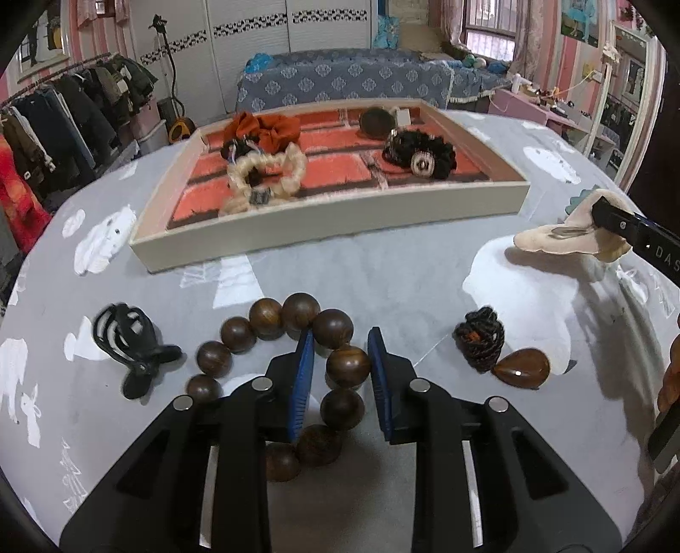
Q1. Relative to the camera, is the surface at column 513, row 194 farther off than the surface at column 409, row 369? (Y/N)
A1. Y

Q2. Relative to the camera, is the surface at column 397, row 78 farther off than the surface at column 133, row 222? (Y/N)
A2. Y

Q3. is the surface at column 189, row 437 nearer to camera compared to the surface at column 362, row 389
(Y/N)
A3. Y

Q4. How far from the surface at column 133, row 222 is the surface at column 409, row 369? In cm, please. Tell me briefly.
A4. Looks like 29.3cm.

Q5. If you stretched a string from the surface at column 144, row 315 straight to the surface at column 362, row 389, how long would it be? In cm, please. Tell me briefly.
A5. It's about 13.3cm.

Q6. What's the z-distance of the surface at column 144, row 315 from the camera? In cm, please. Tell me briefly.
A6. Looks like 12.5cm.

